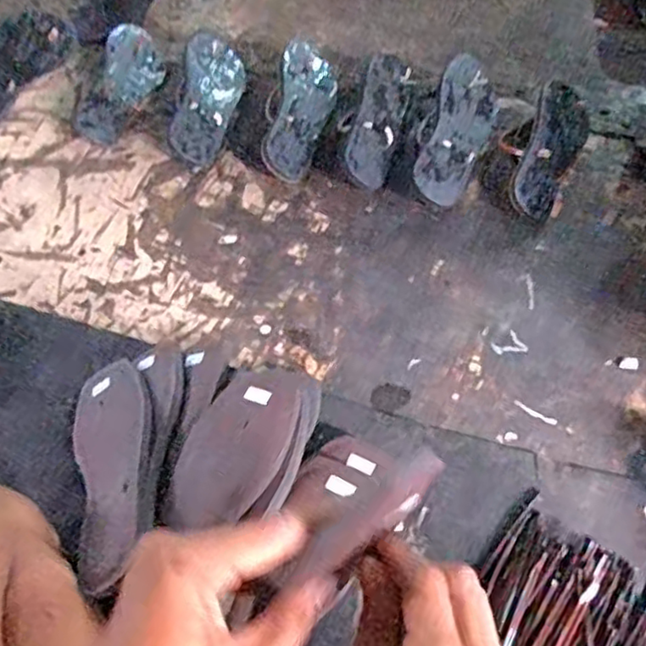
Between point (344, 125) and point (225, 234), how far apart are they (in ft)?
0.734

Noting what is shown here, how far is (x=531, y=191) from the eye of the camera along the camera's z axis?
2.564 ft

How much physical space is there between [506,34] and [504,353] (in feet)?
2.040

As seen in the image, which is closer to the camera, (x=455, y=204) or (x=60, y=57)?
(x=455, y=204)

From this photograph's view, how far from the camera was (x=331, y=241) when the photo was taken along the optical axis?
799 millimetres

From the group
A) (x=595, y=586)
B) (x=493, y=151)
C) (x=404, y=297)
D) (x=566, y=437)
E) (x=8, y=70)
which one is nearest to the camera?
(x=595, y=586)

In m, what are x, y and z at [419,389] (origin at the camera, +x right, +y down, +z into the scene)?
(0.102, 0.070, 0.674)

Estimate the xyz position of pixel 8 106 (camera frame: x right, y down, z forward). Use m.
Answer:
(-0.465, -0.321, 0.946)

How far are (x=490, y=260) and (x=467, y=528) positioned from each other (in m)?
0.325

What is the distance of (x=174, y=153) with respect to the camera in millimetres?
875

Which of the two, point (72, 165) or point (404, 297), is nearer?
point (404, 297)

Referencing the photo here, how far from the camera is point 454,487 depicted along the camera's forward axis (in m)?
0.593

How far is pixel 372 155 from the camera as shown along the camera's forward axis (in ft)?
2.780

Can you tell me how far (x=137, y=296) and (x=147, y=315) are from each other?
0.034m

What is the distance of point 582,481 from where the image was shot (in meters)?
0.593

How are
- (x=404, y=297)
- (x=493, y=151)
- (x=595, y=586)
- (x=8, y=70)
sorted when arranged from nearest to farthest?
(x=595, y=586) < (x=404, y=297) < (x=493, y=151) < (x=8, y=70)

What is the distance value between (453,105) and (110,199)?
47.1cm

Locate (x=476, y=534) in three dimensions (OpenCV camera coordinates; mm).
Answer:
(136, 187, 566)

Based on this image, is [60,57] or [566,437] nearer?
[566,437]

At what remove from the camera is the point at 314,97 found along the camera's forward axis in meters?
0.887

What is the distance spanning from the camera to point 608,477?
0.597 metres

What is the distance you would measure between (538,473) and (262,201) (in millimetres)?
482

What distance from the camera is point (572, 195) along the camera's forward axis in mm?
817
